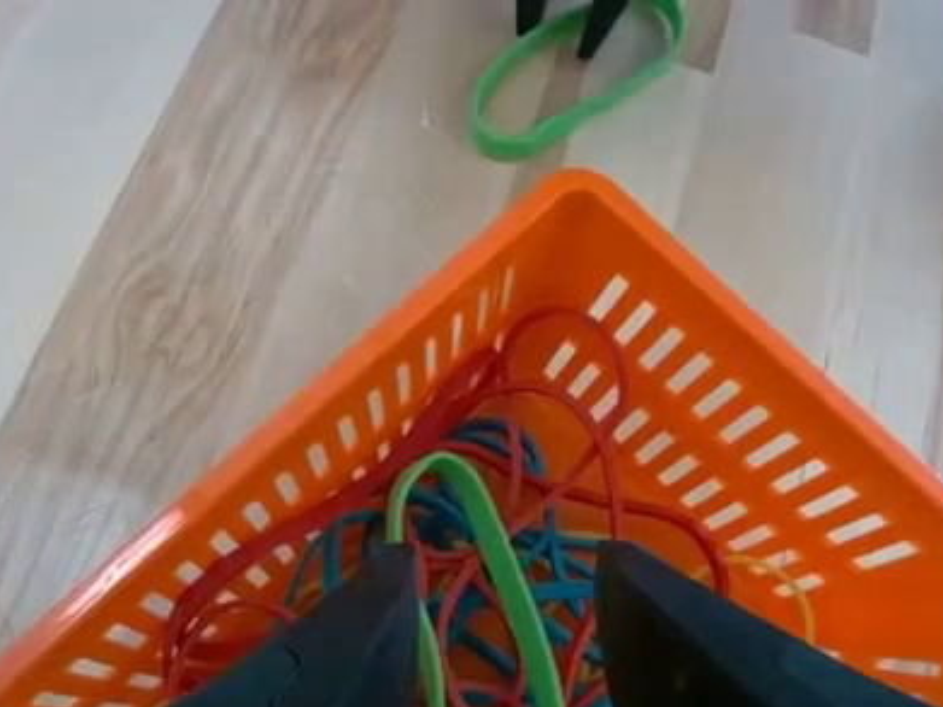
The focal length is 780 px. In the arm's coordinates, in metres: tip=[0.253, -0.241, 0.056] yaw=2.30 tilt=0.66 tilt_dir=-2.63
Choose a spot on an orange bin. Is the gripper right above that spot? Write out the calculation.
Orange bin: pixel (753, 447)
Going straight down, the gripper lands at: (453, 608)
Gap right in the picture ≈ 0.054 m
Gap up in the picture ≈ 0.029 m
Picture right, in the arm's axes = (cos(yaw), sin(yaw)) = (cos(2.30), sin(2.30)) = (-0.666, 0.746)
Picture up, in the arm's axes = (-sin(yaw), cos(yaw)) = (-0.746, -0.666)
Move = gap right × picture right + gap up × picture up = 0.054 × (-0.666, 0.746) + 0.029 × (-0.746, -0.666) = (-0.058, 0.021) m
Target = tip + move = (0.253, -0.241) + (-0.058, 0.021) = (0.195, -0.220) m
Distance to move = √((-0.058)² + 0.021²) = 0.062 m
Lined up (within 0.02 m)? 0.062 ≥ 0.02, so no
